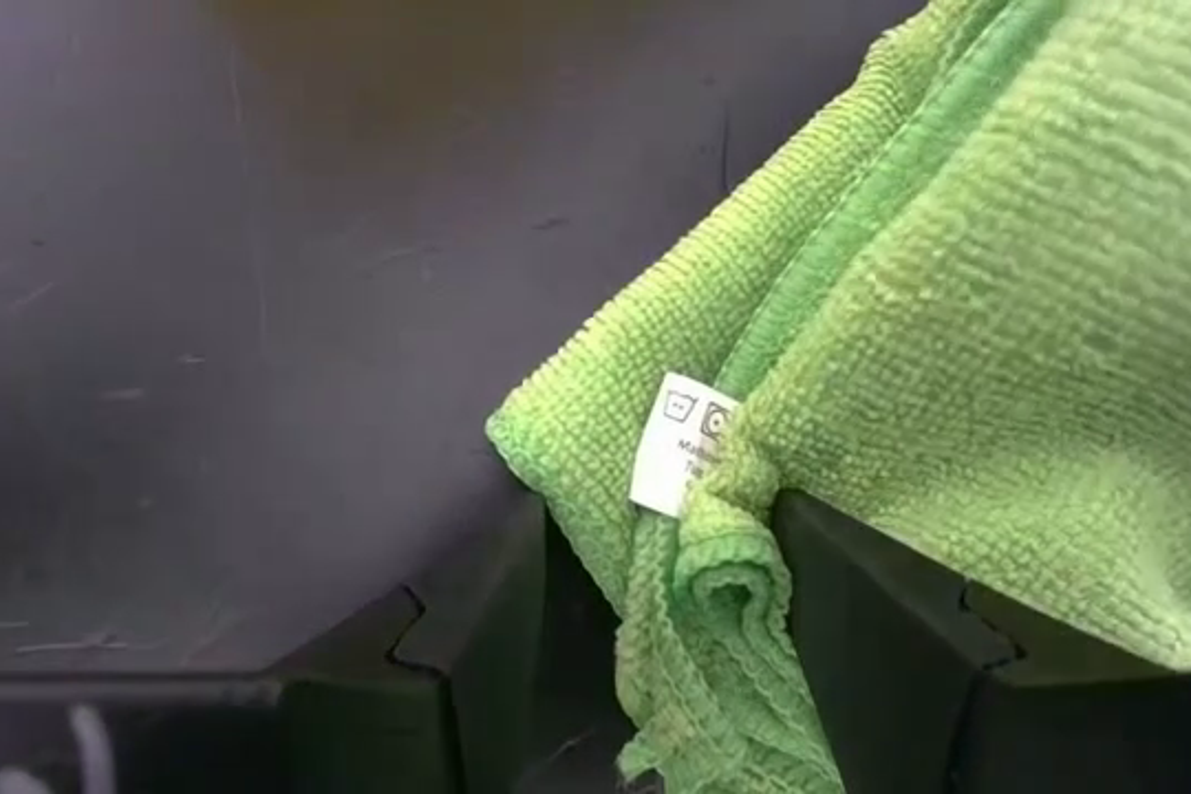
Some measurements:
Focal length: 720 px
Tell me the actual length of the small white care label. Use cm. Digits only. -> 2.1
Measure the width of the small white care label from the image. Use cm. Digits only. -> 1.1
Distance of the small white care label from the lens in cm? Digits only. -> 10.8
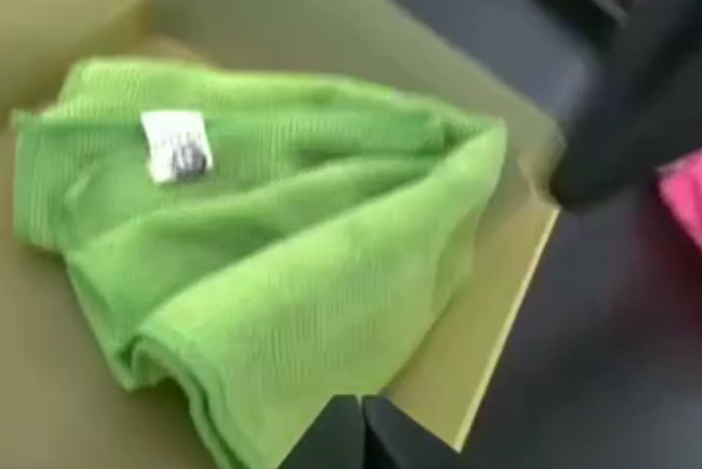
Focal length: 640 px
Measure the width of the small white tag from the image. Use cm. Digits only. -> 2.0
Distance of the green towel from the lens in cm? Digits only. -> 21.2
